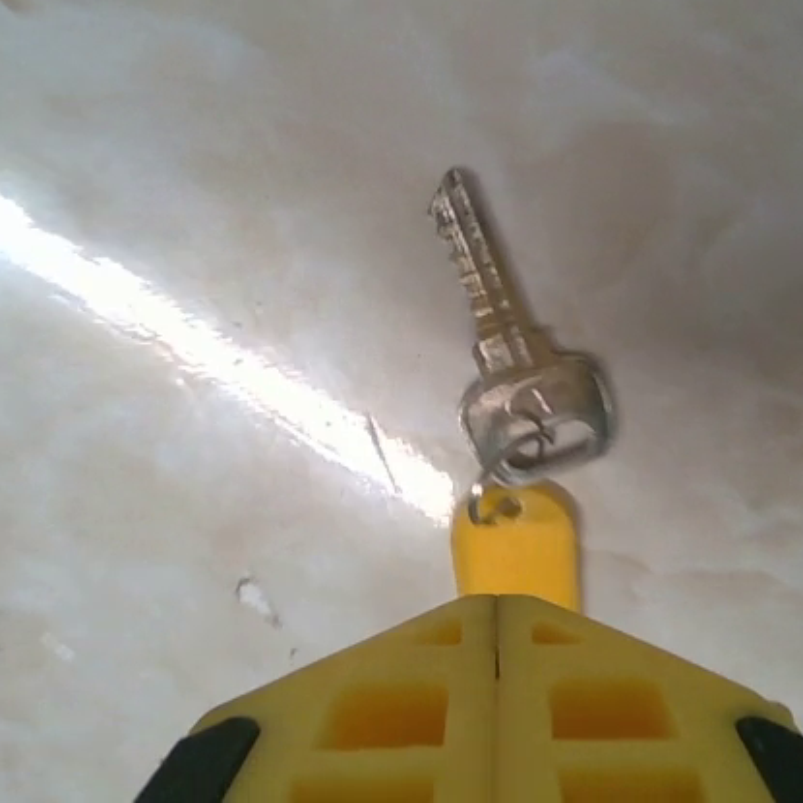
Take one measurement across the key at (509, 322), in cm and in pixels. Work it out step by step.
Real span ≈ 5.3 cm
Endpoints: (460, 170), (556, 468)
Span in pixels = sqrt((556 - 460)^2 + (468 - 170)^2) = 313 px
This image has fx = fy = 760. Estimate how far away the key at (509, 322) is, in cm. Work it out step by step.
Distance = focal length * real span / span in pixels = 760 * 5.3 / 313 = 12.9 cm
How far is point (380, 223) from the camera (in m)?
0.12
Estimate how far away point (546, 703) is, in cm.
6.8
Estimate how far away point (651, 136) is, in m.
0.11
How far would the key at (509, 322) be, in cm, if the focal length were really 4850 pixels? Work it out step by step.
Distance = focal length * real span / span in pixels = 4850 * 5.3 / 313 = 82.1 cm
